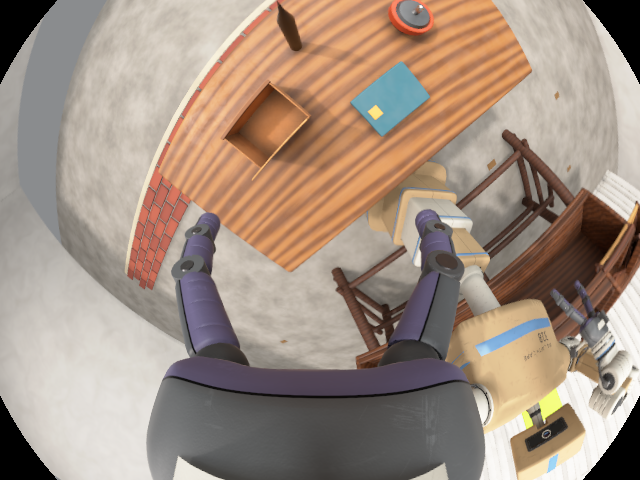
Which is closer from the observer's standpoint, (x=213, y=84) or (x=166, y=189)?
(x=213, y=84)

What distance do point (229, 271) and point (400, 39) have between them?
2043 mm

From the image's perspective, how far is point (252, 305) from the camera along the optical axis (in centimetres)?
218.0

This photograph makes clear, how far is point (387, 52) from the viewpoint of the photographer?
367 mm

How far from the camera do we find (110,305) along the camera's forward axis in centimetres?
221.2

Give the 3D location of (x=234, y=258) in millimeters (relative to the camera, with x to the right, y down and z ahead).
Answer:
(-761, 165, 1802)

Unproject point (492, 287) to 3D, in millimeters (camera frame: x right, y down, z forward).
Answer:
(991, 273, 932)

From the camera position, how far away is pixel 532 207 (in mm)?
1244

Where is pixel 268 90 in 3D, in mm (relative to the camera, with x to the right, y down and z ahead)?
(-117, -340, 395)

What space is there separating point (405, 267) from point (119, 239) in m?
3.088

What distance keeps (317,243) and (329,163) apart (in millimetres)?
263

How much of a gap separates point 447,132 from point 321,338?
103.80 inches

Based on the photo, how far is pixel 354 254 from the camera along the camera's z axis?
1.773m

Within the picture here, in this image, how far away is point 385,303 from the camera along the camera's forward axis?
7.088 feet

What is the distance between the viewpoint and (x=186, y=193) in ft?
1.913

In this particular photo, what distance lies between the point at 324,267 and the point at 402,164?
1.401 m

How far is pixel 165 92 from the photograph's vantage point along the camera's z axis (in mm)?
972

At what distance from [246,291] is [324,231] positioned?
5.481 ft

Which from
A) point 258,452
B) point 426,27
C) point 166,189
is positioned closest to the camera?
point 258,452

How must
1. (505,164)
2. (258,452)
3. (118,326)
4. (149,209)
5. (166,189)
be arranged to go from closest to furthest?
(258,452)
(505,164)
(166,189)
(149,209)
(118,326)

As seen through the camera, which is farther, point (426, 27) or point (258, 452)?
point (426, 27)

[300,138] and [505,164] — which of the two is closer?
[300,138]

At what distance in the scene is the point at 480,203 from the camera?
147.3 cm
